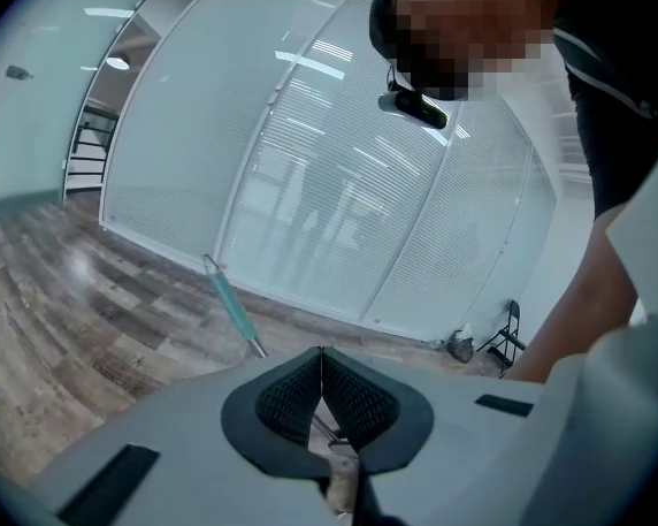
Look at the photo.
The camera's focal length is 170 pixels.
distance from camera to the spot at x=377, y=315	122.0 cm.
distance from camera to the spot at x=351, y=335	106.8 cm.
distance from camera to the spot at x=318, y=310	112.2 cm.
